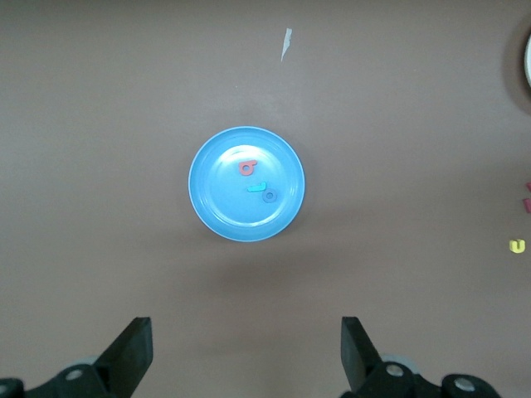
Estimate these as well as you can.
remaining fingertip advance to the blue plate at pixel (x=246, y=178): 407 millimeters
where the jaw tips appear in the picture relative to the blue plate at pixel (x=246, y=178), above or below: Below
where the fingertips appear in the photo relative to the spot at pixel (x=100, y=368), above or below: Above
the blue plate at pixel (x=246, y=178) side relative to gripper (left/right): Left
